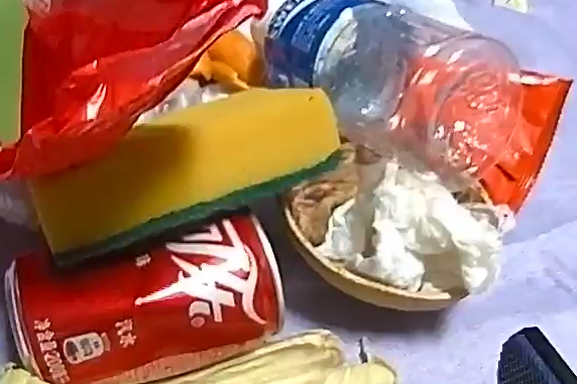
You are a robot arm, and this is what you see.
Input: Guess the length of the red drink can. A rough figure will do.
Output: 9 cm
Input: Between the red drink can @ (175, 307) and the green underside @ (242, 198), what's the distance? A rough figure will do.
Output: 5 cm
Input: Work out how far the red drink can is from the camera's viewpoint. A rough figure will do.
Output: 21 cm
